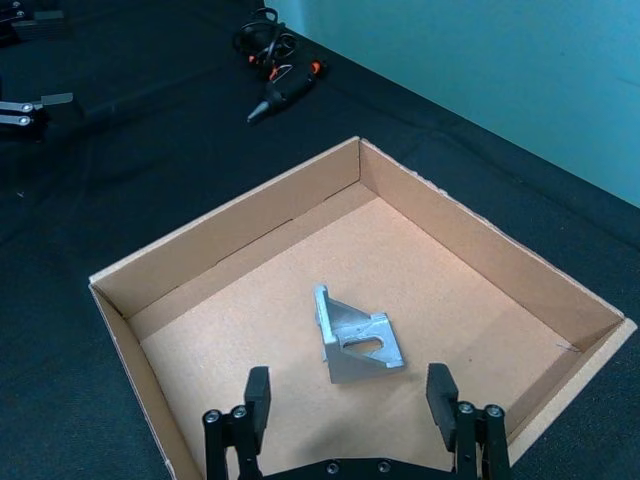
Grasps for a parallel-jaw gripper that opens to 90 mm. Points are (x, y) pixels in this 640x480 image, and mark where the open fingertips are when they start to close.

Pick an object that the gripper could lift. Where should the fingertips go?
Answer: [[327, 397], [359, 292]]

